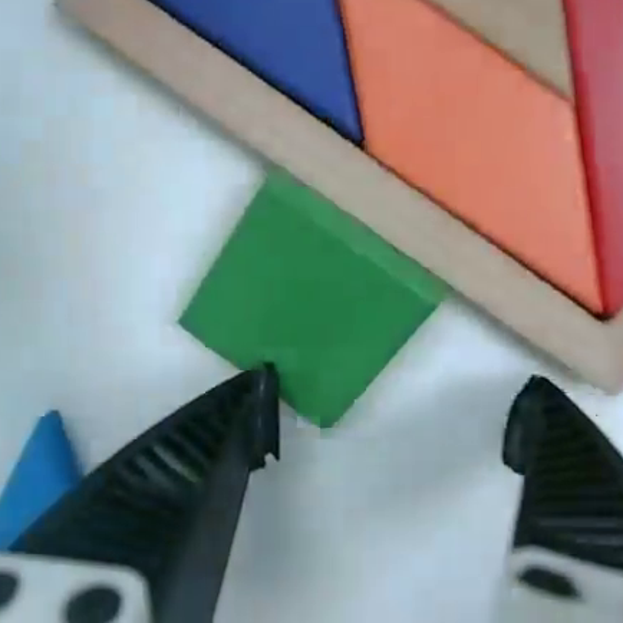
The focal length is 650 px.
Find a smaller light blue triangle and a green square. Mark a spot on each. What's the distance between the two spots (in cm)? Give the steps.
Smaller light blue triangle: pixel (46, 472), depth: about 13.2 cm
Green square: pixel (307, 293), depth: about 12.2 cm
Gap in the image plane: about 6.4 cm
Depth gap = 13.2 - 12.2 = 1.0 cm
Straight-line distance = sqrt(gap in the image plane^2 + depth gap^2) = sqrt(6.4^2 + 1.0^2) = 6.5 cm
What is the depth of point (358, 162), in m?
0.113
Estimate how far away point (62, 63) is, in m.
0.123
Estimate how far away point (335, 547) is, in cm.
13.8
